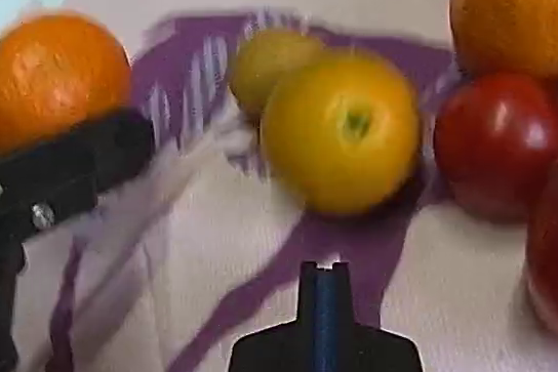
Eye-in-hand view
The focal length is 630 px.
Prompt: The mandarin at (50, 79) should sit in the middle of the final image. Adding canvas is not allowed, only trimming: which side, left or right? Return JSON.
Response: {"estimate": "right"}

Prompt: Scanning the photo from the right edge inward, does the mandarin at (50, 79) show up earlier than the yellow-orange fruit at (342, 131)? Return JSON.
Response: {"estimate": "no"}

